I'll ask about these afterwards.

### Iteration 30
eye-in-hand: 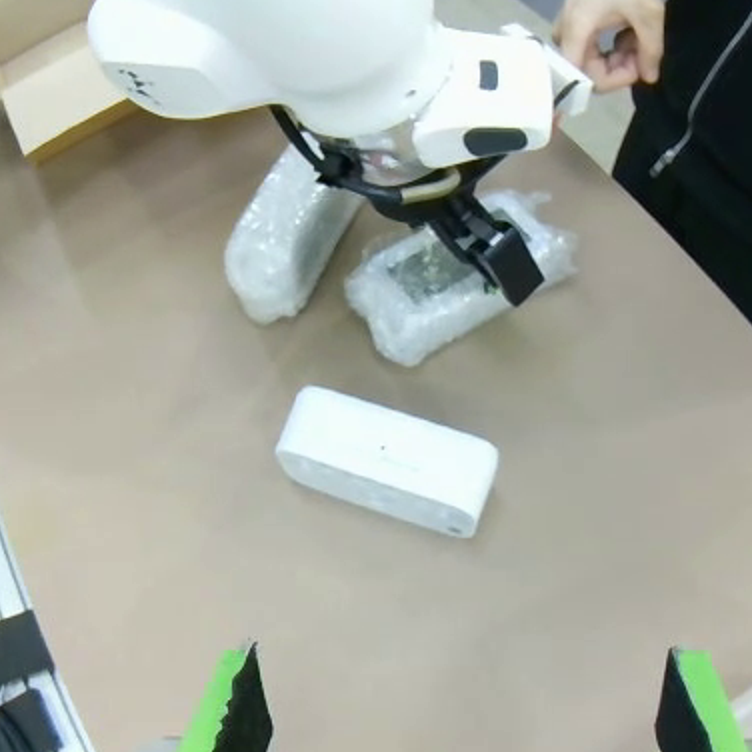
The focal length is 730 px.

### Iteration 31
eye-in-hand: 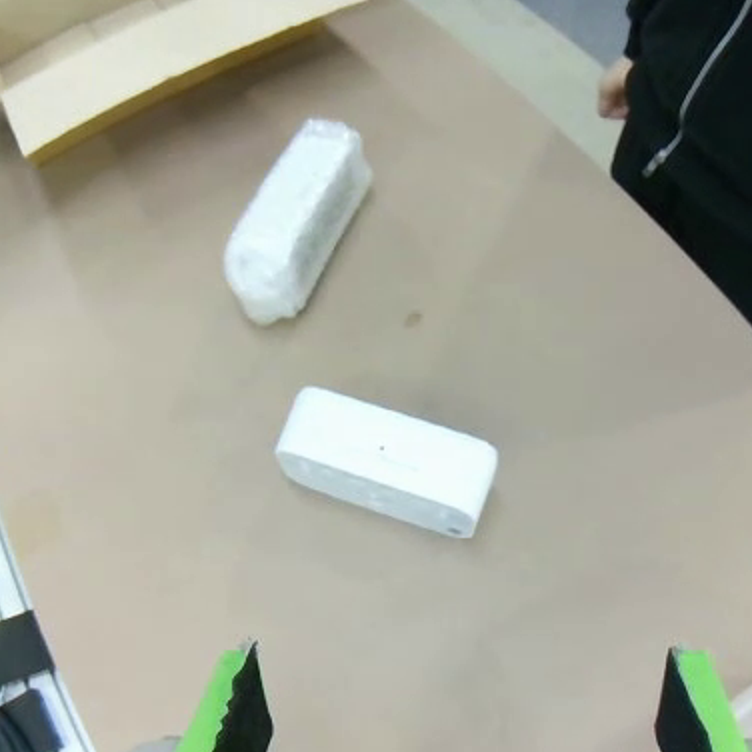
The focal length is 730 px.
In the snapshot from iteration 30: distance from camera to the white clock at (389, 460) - 0.434 m
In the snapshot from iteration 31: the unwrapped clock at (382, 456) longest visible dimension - 0.133 m
